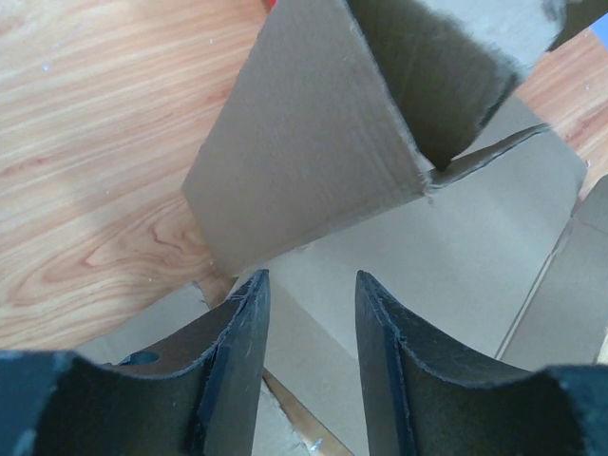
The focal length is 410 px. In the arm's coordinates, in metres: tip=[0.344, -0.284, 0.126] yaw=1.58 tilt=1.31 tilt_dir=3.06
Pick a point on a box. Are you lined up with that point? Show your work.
Box: at (376, 83)
Going straight down, the gripper lands at: (252, 331)
Error right in the image ~ -0.006 m (measured in the arm's xy plane; from this camera angle, the point appears right of the landing spot)
Error up in the image ~ 0.030 m
Image right, in the arm's axes = (cos(yaw), sin(yaw)) = (cos(1.58), sin(1.58)) = (-0.009, 1.000)
Image up, in the arm's axes = (-sin(yaw), cos(yaw)) = (-1.000, -0.009)
Move = error right * image right + error up * image up = -0.006 * (-0.009, 1.000) + 0.030 * (-1.000, -0.009) = (-0.030, -0.006) m
Target = tip + move = (0.344, -0.284) + (-0.030, -0.006) = (0.314, -0.290) m
Distance to move = sqrt((-0.030)**2 + (-0.006)**2) = 0.031 m
Lined up (within 0.02 m)? 0.031 >= 0.02, so no
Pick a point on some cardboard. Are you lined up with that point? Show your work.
Cardboard: at (504, 263)
Going straight down, the gripper lands at: (252, 331)
Error right in the image ~ 0.206 m
Error up in the image ~ 0.068 m
Image right, in the arm's axes = (cos(yaw), sin(yaw)) = (cos(1.58), sin(1.58)) = (-0.009, 1.000)
Image up, in the arm's axes = (-sin(yaw), cos(yaw)) = (-1.000, -0.009)
Move = error right * image right + error up * image up = 0.206 * (-0.009, 1.000) + 0.068 * (-1.000, -0.009) = (-0.070, 0.205) m
Target = tip + move = (0.344, -0.284) + (-0.070, 0.205) = (0.274, -0.079) m
Distance to move = sqrt((-0.070)**2 + 0.205**2) = 0.217 m
Lined up (within 0.02 m)? 0.217 >= 0.02, so no
